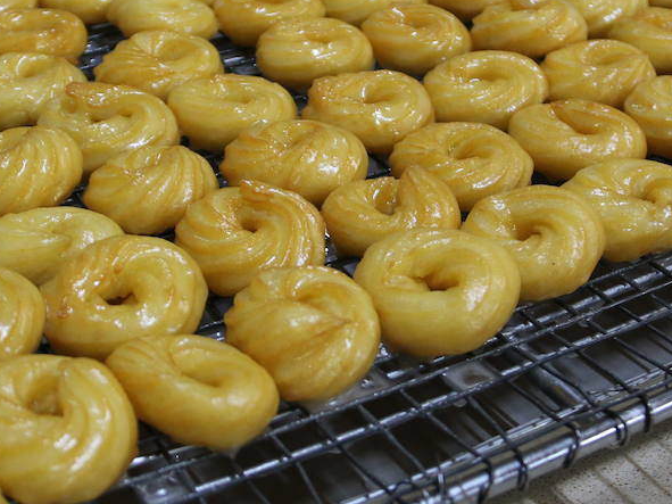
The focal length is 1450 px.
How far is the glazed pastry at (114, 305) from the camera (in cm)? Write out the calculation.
Opposite edges: (40, 290), (208, 290)
Physical size: about 6.0 cm
Size in the image = 208 - 40 = 168 px
Depth = focal length * physical size / size in the image = 1450 * 6.0 / 168 = 51.8 cm
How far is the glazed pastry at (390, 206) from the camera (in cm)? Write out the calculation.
Opposite edges: (325, 228), (453, 192)
Physical size: about 5.1 cm
Size in the image = sqrt((453 - 325)^2 + (228 - 192)^2) = 133 px
Depth = focal length * physical size / size in the image = 1450 * 5.1 / 133 = 55.6 cm
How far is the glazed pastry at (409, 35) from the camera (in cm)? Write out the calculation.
Opposite edges: (362, 31), (469, 32)
Physical size: about 5.1 cm
Size in the image = sqrt((469 - 362)^2 + (32 - 31)^2) = 107 px
Depth = focal length * physical size / size in the image = 1450 * 5.1 / 107 = 69.1 cm
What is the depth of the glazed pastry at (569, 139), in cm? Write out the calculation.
Opposite edges: (524, 149), (633, 119)
Physical size: about 4.8 cm
Size in the image = sqrt((633 - 524)^2 + (149 - 119)^2) = 113 px
Depth = focal length * physical size / size in the image = 1450 * 4.8 / 113 = 61.6 cm
